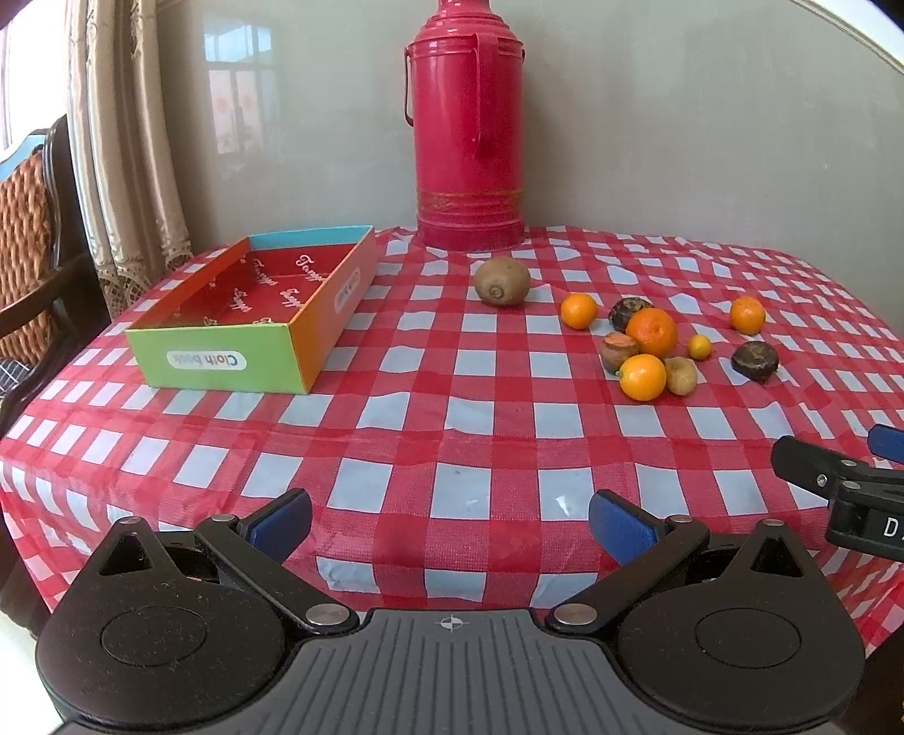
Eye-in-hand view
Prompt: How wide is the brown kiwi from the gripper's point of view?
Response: 0.053 m

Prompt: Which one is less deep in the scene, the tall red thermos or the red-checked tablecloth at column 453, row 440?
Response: the red-checked tablecloth

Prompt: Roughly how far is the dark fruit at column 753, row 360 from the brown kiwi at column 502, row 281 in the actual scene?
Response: 0.229 m

